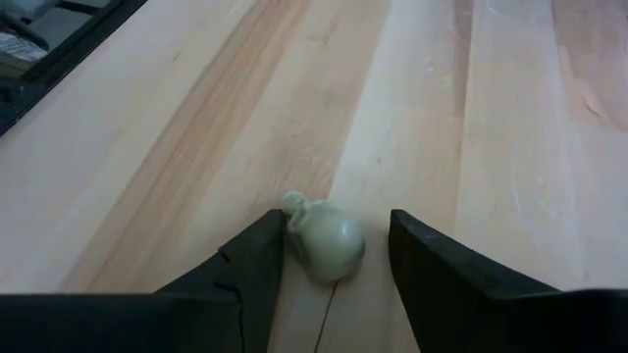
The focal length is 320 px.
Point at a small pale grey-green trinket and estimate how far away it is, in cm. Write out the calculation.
Position in the image: (327, 240)
Edge pixels: (311, 201), (342, 278)
Span in pixels = sqrt((342 - 311)**2 + (278 - 201)**2) = 83 px
Actual span ~ 2.6 cm
Depth = focal length * actual span / span in pixels = 320 * 2.6 / 83 = 10.0 cm
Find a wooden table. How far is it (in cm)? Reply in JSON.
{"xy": [461, 117], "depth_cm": 14.1}
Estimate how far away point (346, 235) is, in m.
0.094
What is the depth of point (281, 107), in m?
0.144
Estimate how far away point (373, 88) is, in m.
0.151
